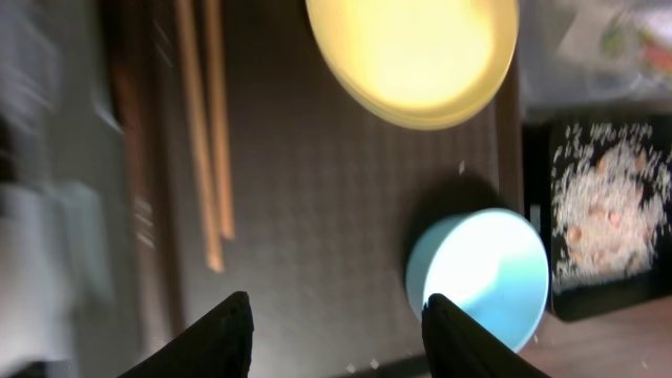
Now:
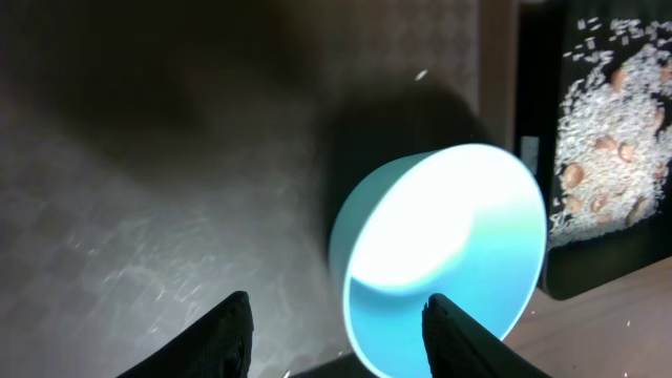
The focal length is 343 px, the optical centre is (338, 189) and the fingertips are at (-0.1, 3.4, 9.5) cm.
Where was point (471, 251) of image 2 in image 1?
[499, 284]
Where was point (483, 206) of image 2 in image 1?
[506, 253]
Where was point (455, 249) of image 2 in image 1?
[489, 282]
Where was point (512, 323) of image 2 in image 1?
[527, 336]
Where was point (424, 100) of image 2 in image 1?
[464, 184]
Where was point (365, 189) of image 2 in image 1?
[428, 236]
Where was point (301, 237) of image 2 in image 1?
[388, 268]
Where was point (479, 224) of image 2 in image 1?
[503, 265]
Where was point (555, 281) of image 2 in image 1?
[564, 312]
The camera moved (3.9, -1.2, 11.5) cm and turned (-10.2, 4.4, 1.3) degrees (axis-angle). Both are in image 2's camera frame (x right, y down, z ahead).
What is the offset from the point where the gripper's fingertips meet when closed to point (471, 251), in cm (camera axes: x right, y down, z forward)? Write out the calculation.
In image 1: (499, 284)
Lens distortion: small
Corrected for the turn = (499, 284) rotated by (10.2, -4.4, -1.3) degrees = (465, 216)
Shift in y = 216 − 251 = -35 px
Pixels from centre = 216 − 189 = 27 px
Depth = (focal length × move down − pixels from centre × move ahead) / shift = (343 × (-1.2) − 27 × 11.5) / (-35) = (-411.6 − 310.5) / (-35) = -722.1 / (-35) = 20.6 cm
Right of the camera = (x − centre x) × depth / focal length = (471 − 338) × 20.6 / 343 = 8.0 cm
Down from the camera = (y − centre y) × depth / focal length = (251 − 189) × 20.6 / 343 = 3.7 cm
Offset = (right, down, depth) − fingertips = (8.0, 3.7, 20.6) − (-0.1, 3.4, 9.5) = (8.1, 0.3, 11.1) cm
Would closing now pinch that exact spot? no
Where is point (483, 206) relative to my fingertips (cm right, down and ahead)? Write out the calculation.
In image 1: (506, 253)
Lens distortion: small
Corrected for the turn = (506, 253) rotated by (10.2, -4.4, -1.3) degrees = (473, 187)
Shift in y = 187 − 206 = -19 px
Pixels from centre = 187 − 189 = -2 px
Depth = (focal length × move down − pixels from centre × move ahead) / shift = (343 × (-1.2) − (-2) × 11.5) / (-19) = (-411.6 − (-23)) / (-19) = -388.6 / (-19) = 20.5 cm
Right of the camera = (x − centre x) × depth / focal length = (483 − 338) × 20.5 / 343 = 8.7 cm
Down from the camera = (y − centre y) × depth / focal length = (206 − 189) × 20.5 / 343 = 1.0 cm
Offset = (right, down, depth) − fingertips = (8.7, 1.0, 20.5) − (-0.1, 3.4, 9.5) = (8.8, -2.4, 11.0) cm
Would closing now pinch that exact spot? no
